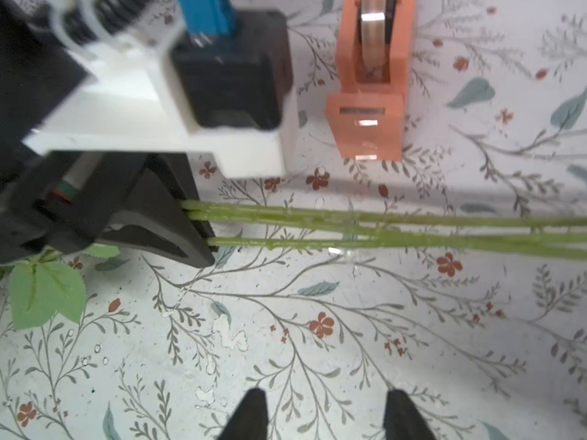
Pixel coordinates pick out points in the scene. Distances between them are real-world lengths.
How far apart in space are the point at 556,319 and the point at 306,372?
15.2cm

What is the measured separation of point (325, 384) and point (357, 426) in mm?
29

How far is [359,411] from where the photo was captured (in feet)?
0.641

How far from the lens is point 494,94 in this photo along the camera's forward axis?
0.712 ft

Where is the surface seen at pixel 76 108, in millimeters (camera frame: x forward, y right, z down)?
(128, -77, -38)

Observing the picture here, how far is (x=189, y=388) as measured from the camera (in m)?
0.234

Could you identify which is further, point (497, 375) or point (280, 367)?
point (280, 367)

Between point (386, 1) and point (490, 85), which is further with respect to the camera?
point (490, 85)

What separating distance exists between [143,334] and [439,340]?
21.0cm

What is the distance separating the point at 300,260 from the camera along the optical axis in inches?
9.14

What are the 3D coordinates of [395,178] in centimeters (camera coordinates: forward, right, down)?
(22.5, 7.3, -2.7)

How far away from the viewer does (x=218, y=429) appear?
22.0cm

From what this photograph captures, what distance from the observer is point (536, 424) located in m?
0.165

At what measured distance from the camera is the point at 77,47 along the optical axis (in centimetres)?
11.5

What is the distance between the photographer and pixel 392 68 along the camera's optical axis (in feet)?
0.636

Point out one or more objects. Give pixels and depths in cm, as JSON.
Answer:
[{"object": "orange dispenser", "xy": [373, 62], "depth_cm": 20.3}]

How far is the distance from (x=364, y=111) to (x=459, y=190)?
0.084 m

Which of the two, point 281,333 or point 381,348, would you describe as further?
point 281,333
